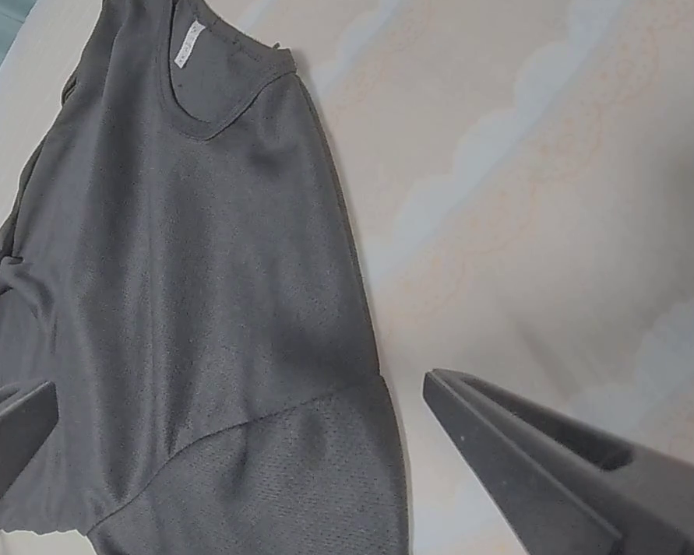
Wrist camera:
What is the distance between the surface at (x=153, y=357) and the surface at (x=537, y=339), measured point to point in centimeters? 15.4 centimeters
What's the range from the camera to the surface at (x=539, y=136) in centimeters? 11.3 centimeters
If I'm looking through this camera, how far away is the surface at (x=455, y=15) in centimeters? 12.8 centimeters
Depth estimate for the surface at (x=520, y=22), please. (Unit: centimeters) 11.6 centimeters
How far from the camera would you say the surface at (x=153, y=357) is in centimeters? 17.5 centimeters
